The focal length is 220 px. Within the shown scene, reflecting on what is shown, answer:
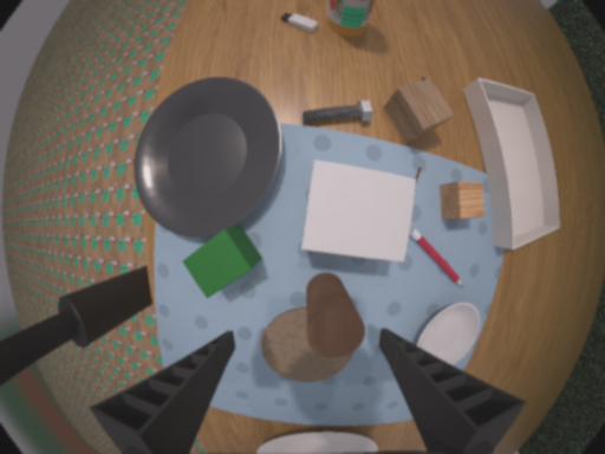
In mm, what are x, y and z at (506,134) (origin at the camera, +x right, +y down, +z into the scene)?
(258, -118, 182)

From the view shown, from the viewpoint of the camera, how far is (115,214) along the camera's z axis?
1.002m

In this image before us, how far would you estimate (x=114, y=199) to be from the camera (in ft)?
3.267

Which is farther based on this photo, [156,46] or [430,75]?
[156,46]

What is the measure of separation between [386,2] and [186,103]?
0.292 m

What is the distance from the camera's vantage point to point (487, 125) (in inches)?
6.53

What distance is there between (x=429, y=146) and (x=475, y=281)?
6.34 inches

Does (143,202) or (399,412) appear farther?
(399,412)

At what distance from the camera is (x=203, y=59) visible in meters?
0.187

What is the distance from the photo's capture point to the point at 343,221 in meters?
0.135

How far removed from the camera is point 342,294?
0.144 meters

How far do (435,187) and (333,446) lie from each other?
0.369 meters

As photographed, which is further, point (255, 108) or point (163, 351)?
point (163, 351)

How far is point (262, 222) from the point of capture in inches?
7.71

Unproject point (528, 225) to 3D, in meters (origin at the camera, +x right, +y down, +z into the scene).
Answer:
(0.302, -0.002, 0.189)

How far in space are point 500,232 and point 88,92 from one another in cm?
232.4

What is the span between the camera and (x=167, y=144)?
0.610ft
